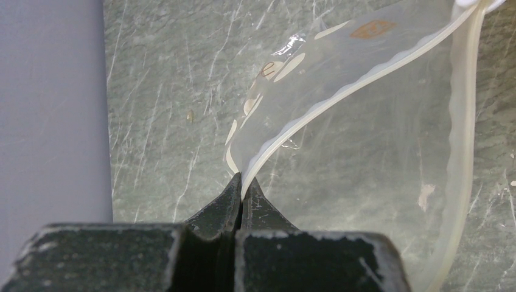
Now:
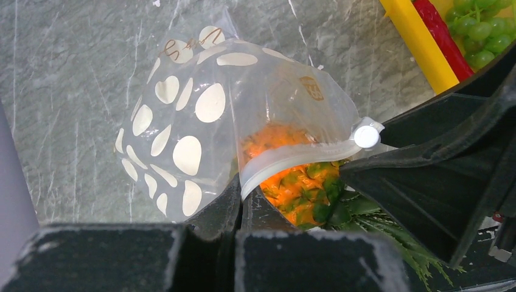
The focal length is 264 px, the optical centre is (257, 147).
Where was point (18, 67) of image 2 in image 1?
[125, 22]
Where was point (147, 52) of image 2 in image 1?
[240, 29]
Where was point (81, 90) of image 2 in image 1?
[172, 54]
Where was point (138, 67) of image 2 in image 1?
[228, 42]
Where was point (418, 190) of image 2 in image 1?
moved
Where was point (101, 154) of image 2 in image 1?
[175, 118]
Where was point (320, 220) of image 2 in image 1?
hidden
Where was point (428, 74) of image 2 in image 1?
out of view
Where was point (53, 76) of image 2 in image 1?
[151, 37]
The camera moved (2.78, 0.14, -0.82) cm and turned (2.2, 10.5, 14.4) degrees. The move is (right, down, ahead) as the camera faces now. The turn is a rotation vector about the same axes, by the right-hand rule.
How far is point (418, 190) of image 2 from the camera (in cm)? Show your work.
In image 1: it moved, so can't triangulate
Depth by eye ≈ 13.5 cm
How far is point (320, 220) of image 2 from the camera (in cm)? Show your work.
In image 1: hidden, so can't triangulate
Depth by eye ≈ 20.2 cm
